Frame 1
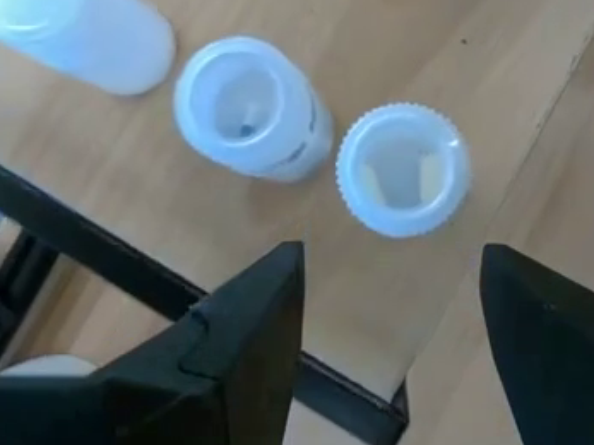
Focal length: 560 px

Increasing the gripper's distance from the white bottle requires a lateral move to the right.
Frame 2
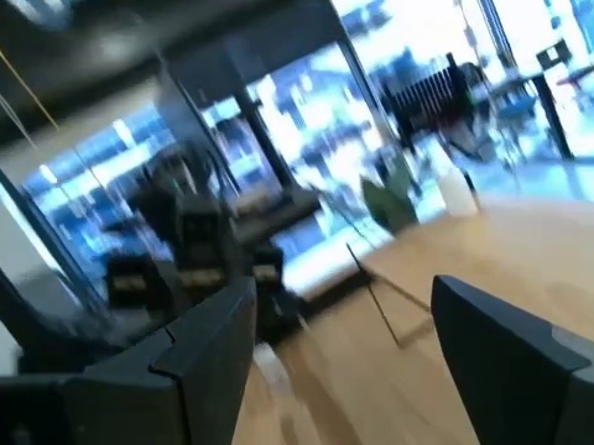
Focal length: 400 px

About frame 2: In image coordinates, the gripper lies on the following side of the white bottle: left.
